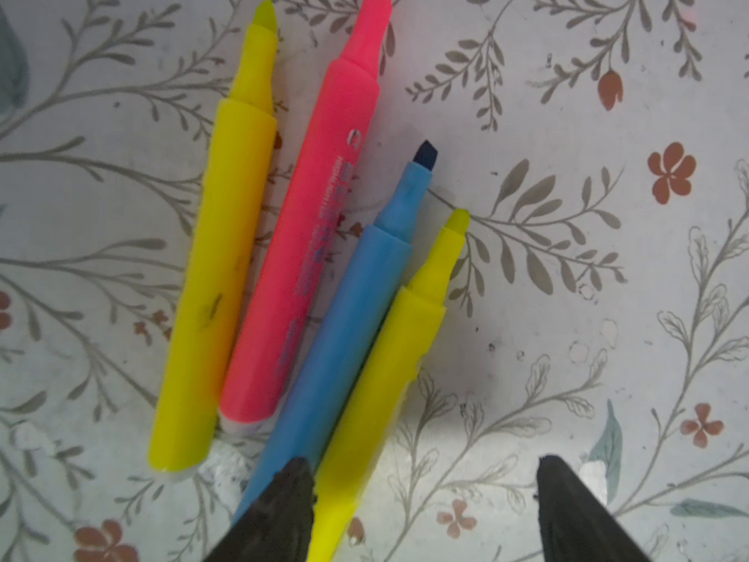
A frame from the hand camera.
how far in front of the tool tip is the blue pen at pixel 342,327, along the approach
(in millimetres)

about 22 mm

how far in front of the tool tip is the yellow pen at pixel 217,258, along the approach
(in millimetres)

about 27 mm

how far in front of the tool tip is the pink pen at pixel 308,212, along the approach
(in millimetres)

about 32 mm

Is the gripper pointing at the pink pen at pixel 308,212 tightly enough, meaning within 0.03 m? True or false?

false

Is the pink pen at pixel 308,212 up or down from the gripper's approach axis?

up

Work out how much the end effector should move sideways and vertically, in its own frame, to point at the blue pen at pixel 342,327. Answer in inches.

left by 0.9 in; up by 1.1 in

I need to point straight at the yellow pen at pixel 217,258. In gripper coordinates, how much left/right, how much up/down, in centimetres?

left by 5.4 cm; up by 4.5 cm

